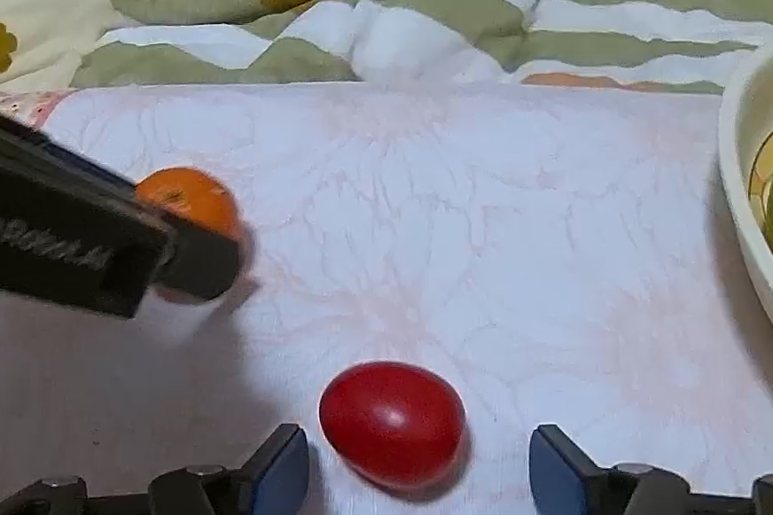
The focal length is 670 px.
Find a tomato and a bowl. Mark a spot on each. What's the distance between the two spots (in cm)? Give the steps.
Tomato: at (392, 426), depth ~ 14.9 cm
Bowl: at (752, 232), depth ~ 16.3 cm
Difference across the image ~ 10.7 cm
Depth difference = 16.3 - 14.9 = 1.4 cm
Straight-line distance = sqrt(difference across the image**2 + depth difference**2) = sqrt(10.7**2 + 1.4**2) = 10.8 cm
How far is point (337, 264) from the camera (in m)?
0.201
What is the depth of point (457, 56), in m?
0.517
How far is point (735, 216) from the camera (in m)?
0.168
